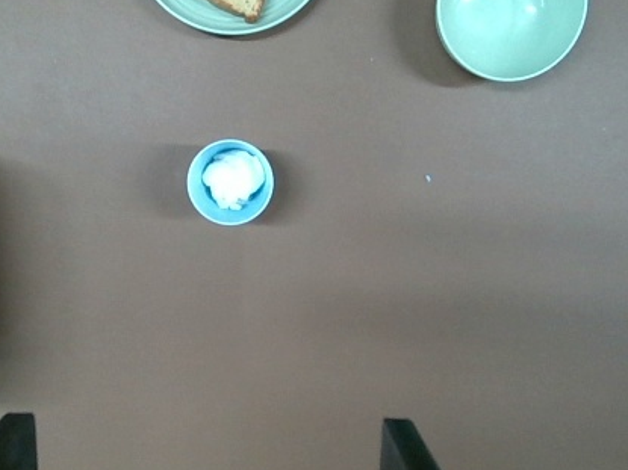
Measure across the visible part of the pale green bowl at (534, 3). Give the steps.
Physical size ≈ 13.1 cm
Endpoints: (438, 3), (587, 3)
Size in pixels = 587 - 438 = 149 px
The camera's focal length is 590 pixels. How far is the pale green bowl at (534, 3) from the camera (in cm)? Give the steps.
Distance = focal length × physical size / size in pixels = 590 × 13.1 / 149 = 51.9 cm
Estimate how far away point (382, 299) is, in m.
0.624
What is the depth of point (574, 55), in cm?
58.1
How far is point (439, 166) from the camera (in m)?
0.601
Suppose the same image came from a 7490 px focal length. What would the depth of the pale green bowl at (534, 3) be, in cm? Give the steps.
Distance = focal length × physical size / size in pixels = 7490 × 13.1 / 149 = 658.5 cm
